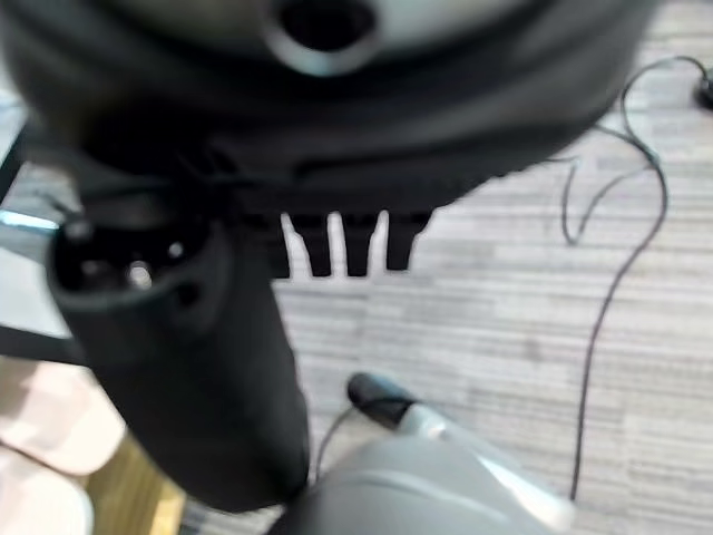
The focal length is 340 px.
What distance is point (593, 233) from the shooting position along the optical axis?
1.834 feet

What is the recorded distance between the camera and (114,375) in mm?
65

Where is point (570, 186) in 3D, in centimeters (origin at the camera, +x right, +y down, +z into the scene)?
(37.8, -15.7, 59.2)

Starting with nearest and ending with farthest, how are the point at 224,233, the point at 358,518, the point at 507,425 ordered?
the point at 224,233, the point at 358,518, the point at 507,425

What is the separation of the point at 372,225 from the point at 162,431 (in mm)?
79

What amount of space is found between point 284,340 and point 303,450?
0.043m

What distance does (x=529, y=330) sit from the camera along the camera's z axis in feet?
1.772

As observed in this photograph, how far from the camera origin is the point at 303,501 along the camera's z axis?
132 mm

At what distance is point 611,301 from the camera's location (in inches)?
20.66

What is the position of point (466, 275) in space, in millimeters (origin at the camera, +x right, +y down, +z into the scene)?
(194, -2, 588)

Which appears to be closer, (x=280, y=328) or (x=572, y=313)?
(x=280, y=328)

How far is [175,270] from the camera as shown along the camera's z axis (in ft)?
0.198

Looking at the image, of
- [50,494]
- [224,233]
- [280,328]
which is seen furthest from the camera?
[50,494]

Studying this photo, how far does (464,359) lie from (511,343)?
3.11 inches

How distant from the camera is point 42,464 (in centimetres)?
30.4

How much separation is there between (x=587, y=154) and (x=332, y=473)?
2.260 feet

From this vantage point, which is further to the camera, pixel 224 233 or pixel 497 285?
pixel 497 285

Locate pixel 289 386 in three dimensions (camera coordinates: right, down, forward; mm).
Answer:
(-18, 30, 91)

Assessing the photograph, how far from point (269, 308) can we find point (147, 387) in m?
0.028

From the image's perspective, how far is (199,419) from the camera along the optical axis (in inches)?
2.96

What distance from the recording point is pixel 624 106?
601 mm

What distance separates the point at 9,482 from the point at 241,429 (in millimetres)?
393

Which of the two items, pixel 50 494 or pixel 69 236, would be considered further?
pixel 50 494
